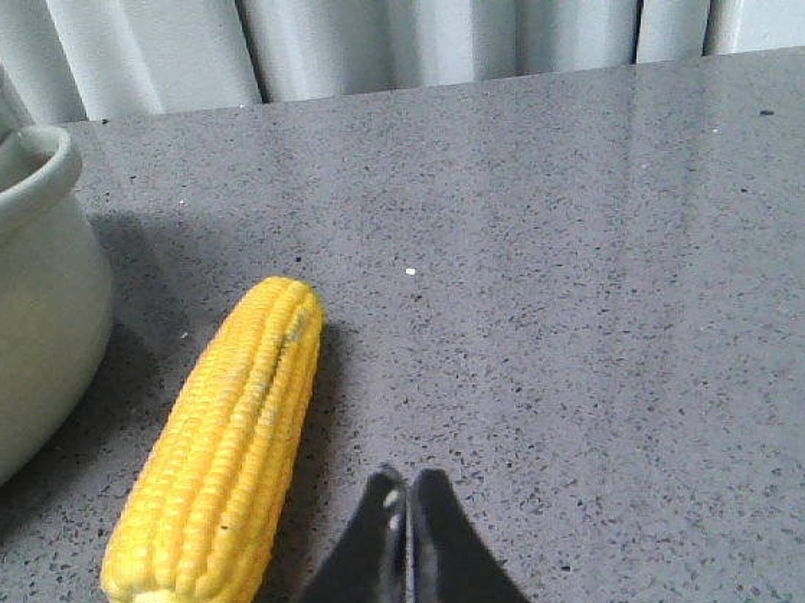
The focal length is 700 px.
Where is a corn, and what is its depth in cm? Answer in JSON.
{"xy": [192, 538], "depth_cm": 20.5}
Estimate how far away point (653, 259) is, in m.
0.354
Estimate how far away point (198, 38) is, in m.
0.542
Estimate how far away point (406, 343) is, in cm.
32.8
